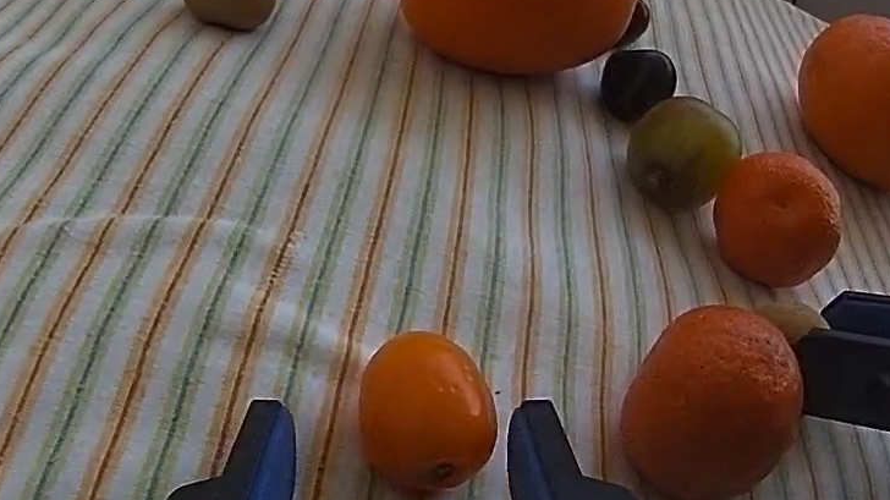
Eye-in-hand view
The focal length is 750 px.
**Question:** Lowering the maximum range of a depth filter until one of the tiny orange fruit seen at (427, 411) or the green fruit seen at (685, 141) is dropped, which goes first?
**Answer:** the green fruit

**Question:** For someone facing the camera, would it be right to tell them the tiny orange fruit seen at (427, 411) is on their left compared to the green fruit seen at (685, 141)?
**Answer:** no

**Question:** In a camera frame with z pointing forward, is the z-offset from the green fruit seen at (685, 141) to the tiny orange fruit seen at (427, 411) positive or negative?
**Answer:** negative

